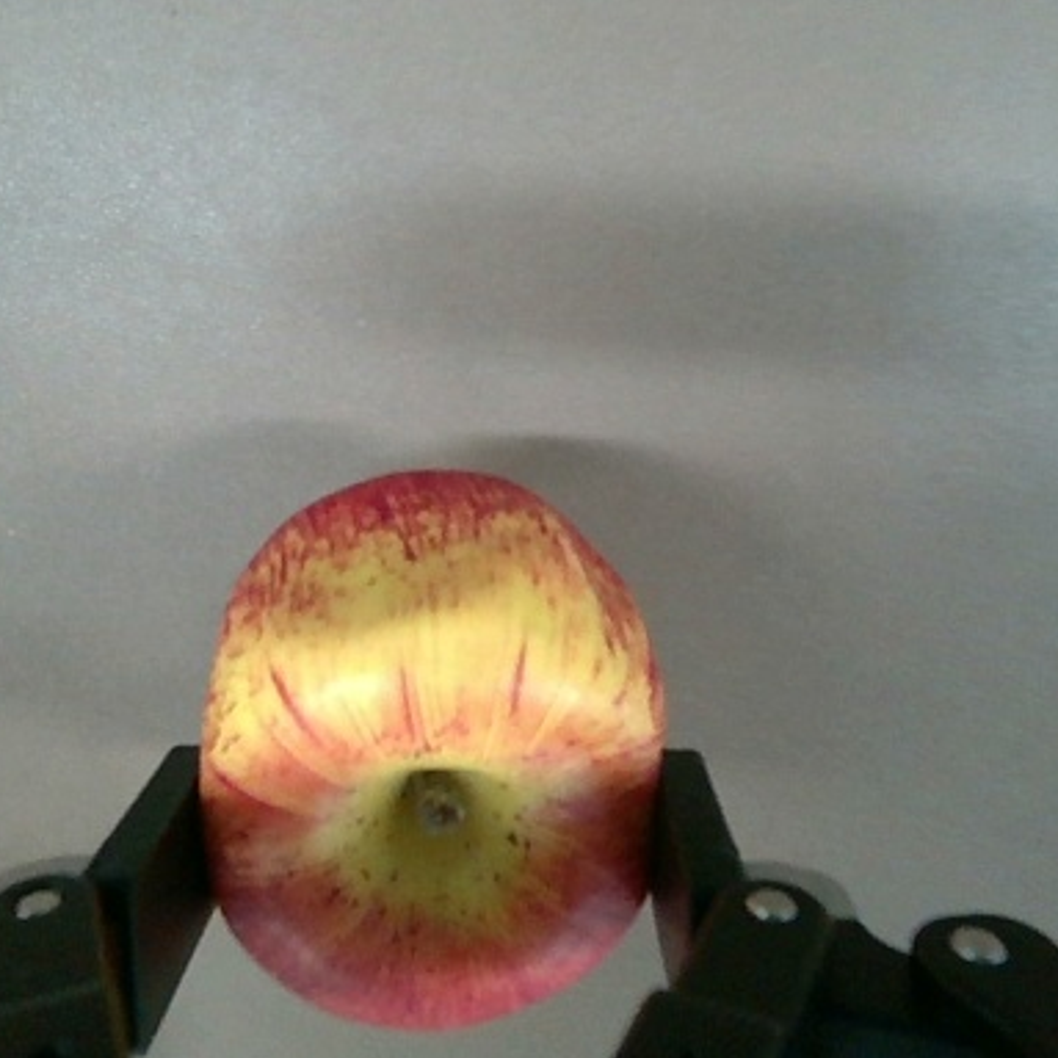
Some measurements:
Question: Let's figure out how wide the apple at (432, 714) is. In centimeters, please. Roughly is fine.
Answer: 6 centimeters.

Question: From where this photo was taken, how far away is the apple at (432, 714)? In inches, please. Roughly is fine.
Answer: 5 inches.

